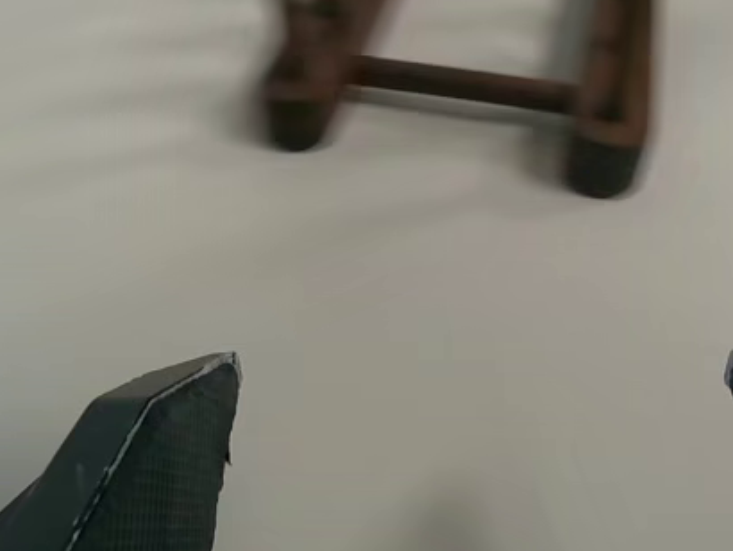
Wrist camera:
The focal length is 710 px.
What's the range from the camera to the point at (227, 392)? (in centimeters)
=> 9.9 centimeters
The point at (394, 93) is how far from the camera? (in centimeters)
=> 25.7 centimeters
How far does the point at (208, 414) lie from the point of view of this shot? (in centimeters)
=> 9.2 centimeters
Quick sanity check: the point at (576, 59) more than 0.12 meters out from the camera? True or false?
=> true
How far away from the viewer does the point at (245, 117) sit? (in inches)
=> 9.9 inches
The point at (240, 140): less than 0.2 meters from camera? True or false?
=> false
